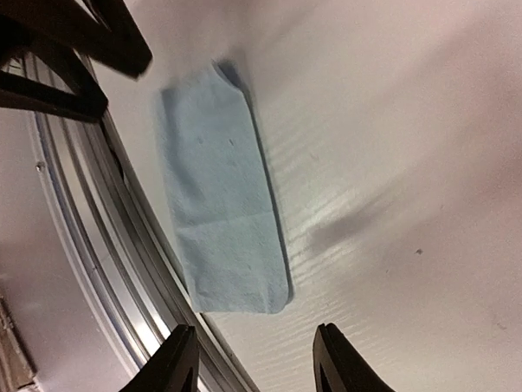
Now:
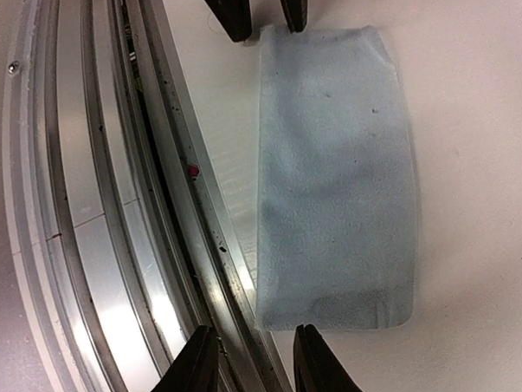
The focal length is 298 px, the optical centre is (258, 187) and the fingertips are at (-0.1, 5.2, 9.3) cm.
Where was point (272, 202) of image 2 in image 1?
[181, 232]
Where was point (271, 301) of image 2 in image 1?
[194, 296]
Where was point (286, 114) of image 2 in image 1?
[176, 167]
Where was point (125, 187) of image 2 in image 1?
[113, 235]
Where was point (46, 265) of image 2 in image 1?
[95, 289]
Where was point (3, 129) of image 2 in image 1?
[49, 208]
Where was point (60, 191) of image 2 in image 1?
[87, 241]
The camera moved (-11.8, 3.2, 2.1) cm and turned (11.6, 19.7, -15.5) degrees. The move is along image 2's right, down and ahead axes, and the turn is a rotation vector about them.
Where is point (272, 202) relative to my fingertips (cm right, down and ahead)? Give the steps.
Same point in image 1: (181, 232)
Lens distortion: small
With the camera's turn undone = (181, 232) rotated by (-11.6, -19.7, 15.5) degrees = (27, 267)
Parallax in x = 27 - 272 = -245 px
Pixels from centre = 27 - 258 = -231 px
Depth = (focal length * move right - pixels from centre * move ahead) / parallax = (298 * (-11.8) - (-231) * 2.1) / (-245) = (-3516.4 - (-485.1)) / (-245) = -3031.3 / (-245) = 12.4 cm
Right of the camera = (x - centre x) * depth / focal length = (272 - 258) * 12.4 / 298 = 0.6 cm
Down from the camera = (y - centre y) * depth / focal length = (202 - 187) * 12.4 / 298 = 0.6 cm
Offset = (right, down, depth) - fingertips = (0.6, 0.6, 12.4) - (-0.1, 5.2, 9.3) = (0.7, -4.6, 3.1) cm
Between the fingers? no
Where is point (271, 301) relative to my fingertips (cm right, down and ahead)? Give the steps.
Same point in image 1: (194, 296)
Lens distortion: small
With the camera's turn undone = (194, 296) rotated by (-11.6, -19.7, 15.5) degrees = (12, 354)
Parallax in x = 12 - 271 = -259 px
Pixels from centre = 12 - 258 = -246 px
Depth = (focal length * move right - pixels from centre * move ahead) / parallax = (298 * (-11.8) - (-246) * 2.1) / (-259) = (-3516.4 - (-516.6)) / (-259) = -2999.8 / (-259) = 11.6 cm
Right of the camera ≈ 0.5 cm
Down from the camera ≈ 4.7 cm
Offset = (right, down, depth) - fingertips = (0.5, 4.7, 11.6) - (-0.1, 5.2, 9.3) = (0.6, -0.5, 2.3) cm
Between the fingers? no
